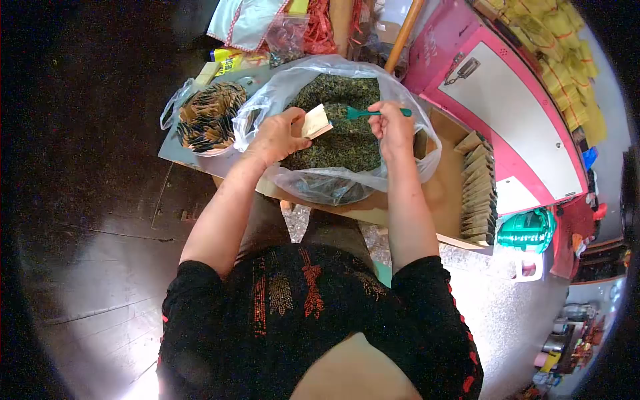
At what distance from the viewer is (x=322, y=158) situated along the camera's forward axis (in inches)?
14.80

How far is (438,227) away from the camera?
1.912 ft

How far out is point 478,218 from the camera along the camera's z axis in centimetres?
43.8

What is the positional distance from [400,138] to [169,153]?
527 millimetres

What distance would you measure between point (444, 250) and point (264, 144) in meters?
1.238

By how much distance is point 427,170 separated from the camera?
13.22 inches

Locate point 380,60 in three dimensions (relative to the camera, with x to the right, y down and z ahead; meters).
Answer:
(0.241, -0.597, 0.721)

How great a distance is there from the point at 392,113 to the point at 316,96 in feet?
0.642

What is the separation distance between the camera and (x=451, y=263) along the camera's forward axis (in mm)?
1091

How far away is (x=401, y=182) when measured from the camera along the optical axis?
315 mm

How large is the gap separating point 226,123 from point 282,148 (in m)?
0.132

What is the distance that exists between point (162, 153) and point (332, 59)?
478 millimetres

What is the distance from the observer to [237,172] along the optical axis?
0.890 ft

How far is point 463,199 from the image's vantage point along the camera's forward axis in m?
0.523

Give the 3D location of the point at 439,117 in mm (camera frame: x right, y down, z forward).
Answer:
(340, -241, 508)

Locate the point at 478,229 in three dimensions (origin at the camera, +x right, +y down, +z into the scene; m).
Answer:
(0.403, 0.083, 0.423)

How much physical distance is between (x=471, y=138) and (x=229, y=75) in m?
0.739

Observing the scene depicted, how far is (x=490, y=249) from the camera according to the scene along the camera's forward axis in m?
0.496
